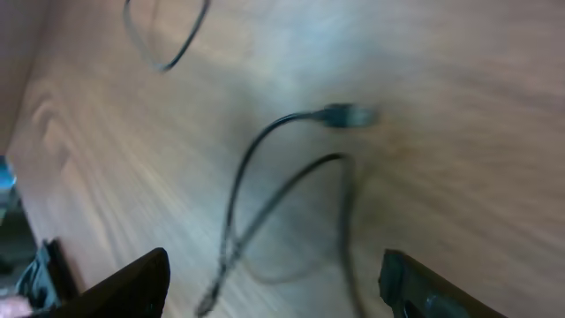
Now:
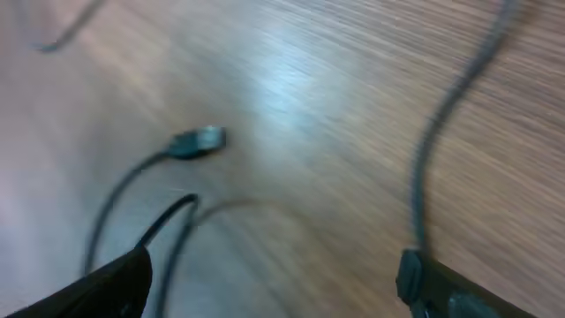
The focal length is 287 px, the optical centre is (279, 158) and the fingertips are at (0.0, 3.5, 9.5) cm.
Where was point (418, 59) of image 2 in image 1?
out of view
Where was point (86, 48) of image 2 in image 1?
[203, 55]
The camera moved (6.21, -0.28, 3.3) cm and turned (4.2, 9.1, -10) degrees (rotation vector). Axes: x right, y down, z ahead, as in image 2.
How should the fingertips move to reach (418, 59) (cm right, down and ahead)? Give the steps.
Same point in image 1: out of view, so can't triangulate
Depth by eye ≈ 12.8 cm
Right of the camera = (x − centre x) × depth / focal length = (418 − 279) × 12.8 / 287 = 6.2 cm
Down from the camera = (y − centre y) × depth / focal length = (59 − 158) × 12.8 / 287 = -4.4 cm
From the fingertips = (right, down, depth) − fingertips = (6.2, -4.4, 12.8) − (0.0, 3.5, 9.5) = (6.2, -7.9, 3.3) cm
Would closing now pinch that exact spot? no
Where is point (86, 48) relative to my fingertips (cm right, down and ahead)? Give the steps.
Same point in image 1: (203, 55)
Lens distortion: small
Without the rotation = (203, 55) rotated by (-4.2, -9.1, 10) degrees = (173, 58)
Disparity in x = 173 − 86 = 87 px
Pixels from centre = 173 − 279 = -106 px
Depth = (focal length × move right − pixels from centre × move ahead) / disparity = (287 × 6.21 − (-106) × 3.3) / 87 = (1782.27 − (-349.8)) / 87 = 2132.07 / 87 = 24.5 cm
Right of the camera ≈ -16.7 cm
Down from the camera ≈ -9.5 cm
From the fingertips = (right, down, depth) − fingertips = (-16.7, -9.5, 24.5) − (0.0, 3.5, 9.5) = (-16.7, -13.0, 15.0) cm
Would closing now pinch that exact spot? no
